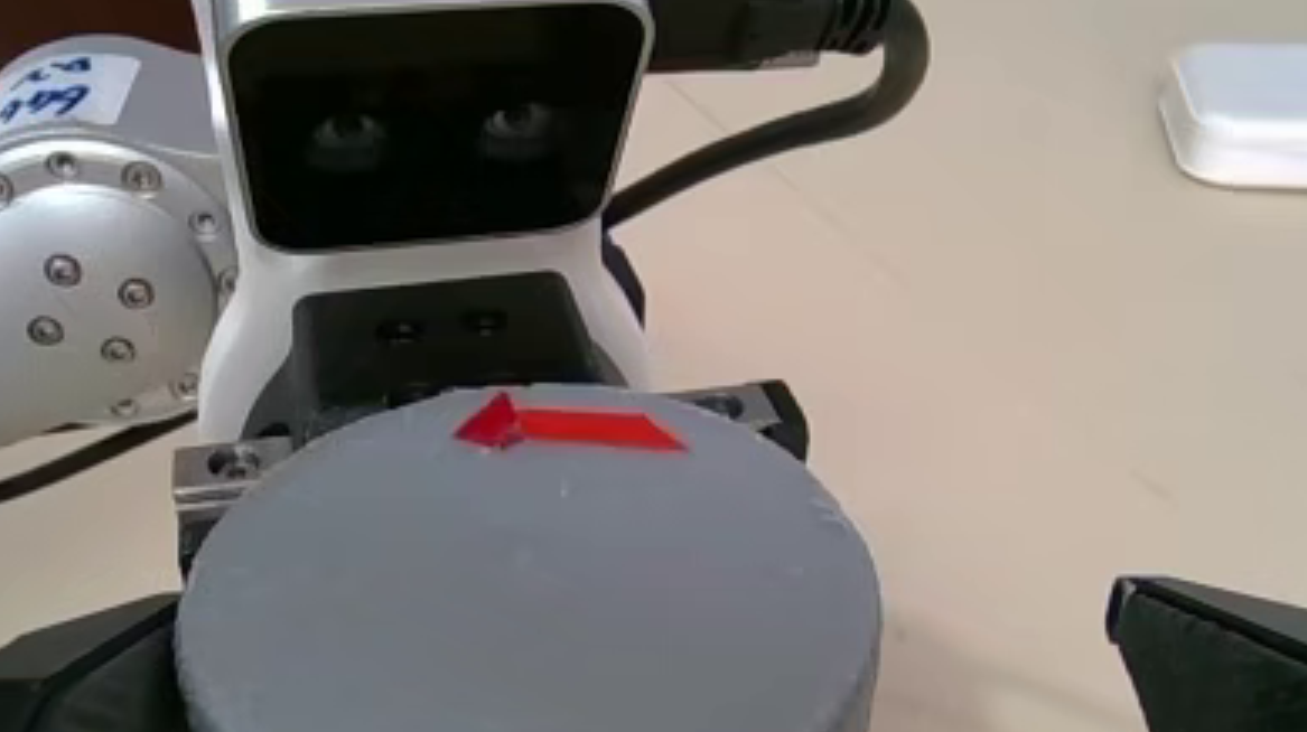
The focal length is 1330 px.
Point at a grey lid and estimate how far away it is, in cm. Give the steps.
Location: (525, 696)
Edge pixels: (179, 664), (875, 664)
Apparent span = 875 - 179 = 696 px
True span ≈ 4.4 cm
Depth = focal length × true span / apparent span = 1330 × 4.4 / 696 = 8.4 cm
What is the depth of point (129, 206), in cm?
20.7
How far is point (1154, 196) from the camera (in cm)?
52.1
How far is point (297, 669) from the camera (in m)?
0.085
